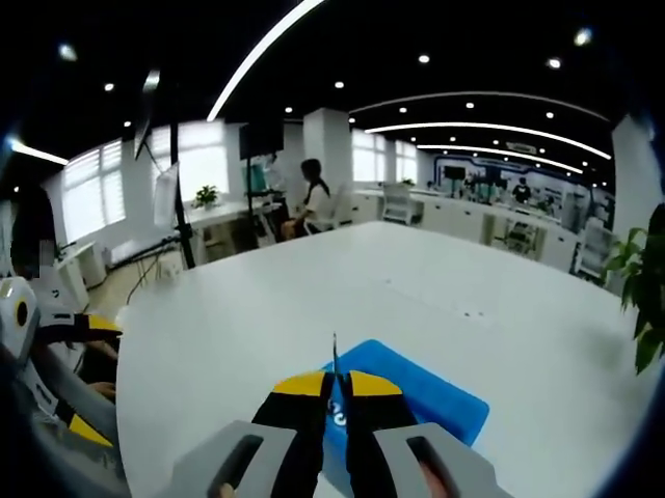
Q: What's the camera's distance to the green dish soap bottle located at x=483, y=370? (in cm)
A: Green dish soap bottle not visible
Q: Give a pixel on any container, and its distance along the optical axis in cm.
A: x=428, y=400, 19 centimeters
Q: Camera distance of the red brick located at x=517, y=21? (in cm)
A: No red brick in view
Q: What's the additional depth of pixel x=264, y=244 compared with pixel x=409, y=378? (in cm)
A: About 211 centimeters
